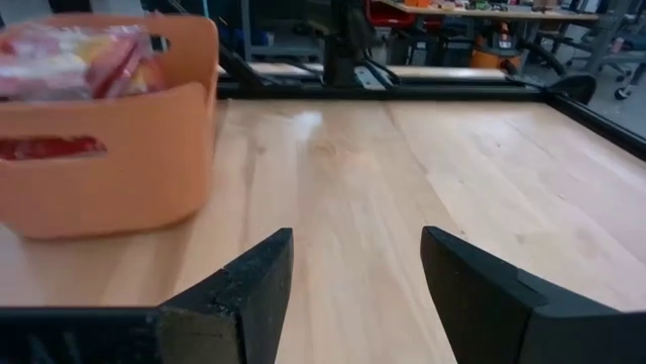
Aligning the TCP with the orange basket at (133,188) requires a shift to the left.
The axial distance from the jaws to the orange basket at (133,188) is 11.9 centimeters.
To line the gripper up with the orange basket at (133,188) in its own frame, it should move 14.7 centimeters to the left and 2.9 centimeters down.
